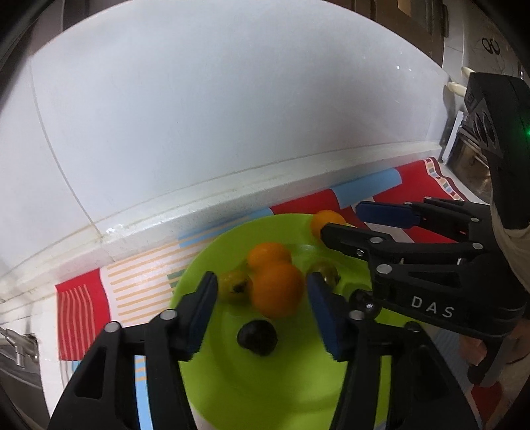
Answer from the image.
the orange at 277,291 grasp width: 4 centimetres
spatial distance the green plate at 290,388 to the orange at 277,291: 8 centimetres
the green plate at 290,388 z-depth: 11 centimetres
